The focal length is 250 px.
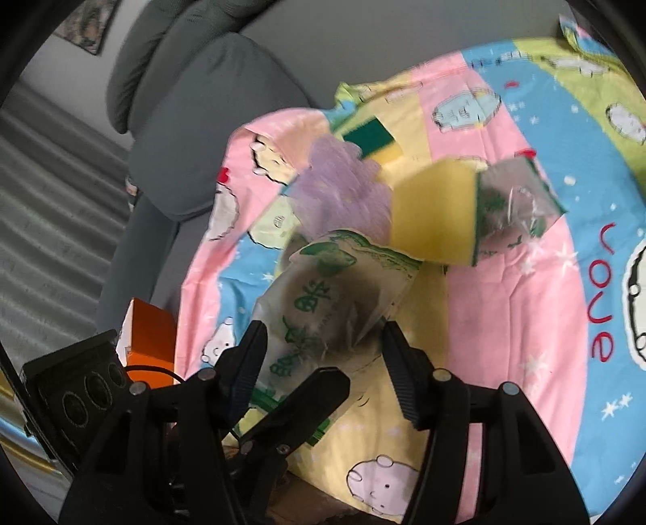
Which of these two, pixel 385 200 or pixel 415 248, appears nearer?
pixel 415 248

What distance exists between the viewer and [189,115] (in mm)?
415

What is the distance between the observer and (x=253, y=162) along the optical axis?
0.42m

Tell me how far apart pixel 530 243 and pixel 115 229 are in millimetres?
1687

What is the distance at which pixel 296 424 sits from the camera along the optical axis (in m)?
0.07

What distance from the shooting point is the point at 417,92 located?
0.34 metres

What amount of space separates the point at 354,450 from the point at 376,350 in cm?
12.6

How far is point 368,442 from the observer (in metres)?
0.16

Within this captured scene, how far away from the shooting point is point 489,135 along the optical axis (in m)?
0.21

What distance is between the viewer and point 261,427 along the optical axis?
73 millimetres

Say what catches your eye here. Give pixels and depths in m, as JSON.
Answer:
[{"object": "orange box", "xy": [147, 339], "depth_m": 0.364}, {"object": "bag", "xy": [335, 291], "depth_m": 0.115}]

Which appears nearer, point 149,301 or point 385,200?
point 385,200

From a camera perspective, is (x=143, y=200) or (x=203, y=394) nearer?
(x=203, y=394)

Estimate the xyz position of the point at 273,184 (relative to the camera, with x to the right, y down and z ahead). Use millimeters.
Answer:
(-96, -145, 438)

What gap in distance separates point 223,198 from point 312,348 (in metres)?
0.36

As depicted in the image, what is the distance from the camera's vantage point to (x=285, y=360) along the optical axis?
0.11 meters

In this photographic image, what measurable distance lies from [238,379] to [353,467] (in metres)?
0.17

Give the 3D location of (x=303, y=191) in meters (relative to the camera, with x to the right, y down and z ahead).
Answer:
(-0.017, -0.056, 0.188)
